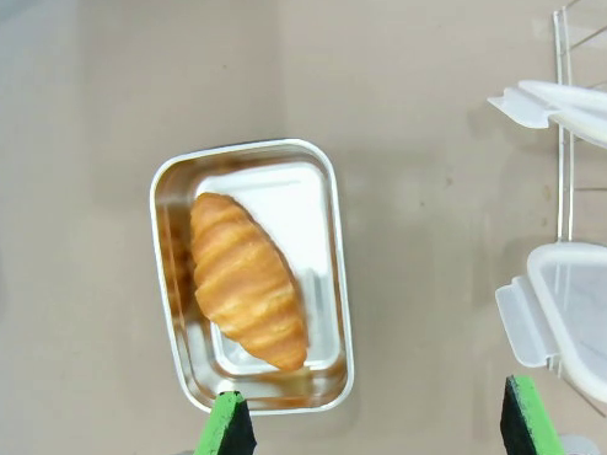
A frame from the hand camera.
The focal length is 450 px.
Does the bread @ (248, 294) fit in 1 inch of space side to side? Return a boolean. False
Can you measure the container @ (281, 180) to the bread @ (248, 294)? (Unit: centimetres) That's roughly 8.9 centimetres.
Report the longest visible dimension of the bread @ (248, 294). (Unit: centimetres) That's around 14.1 centimetres.
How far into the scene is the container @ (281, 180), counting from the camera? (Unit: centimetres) I'd estimate 32.0 centimetres.
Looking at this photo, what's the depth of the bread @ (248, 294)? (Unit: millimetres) Approximately 295 millimetres.
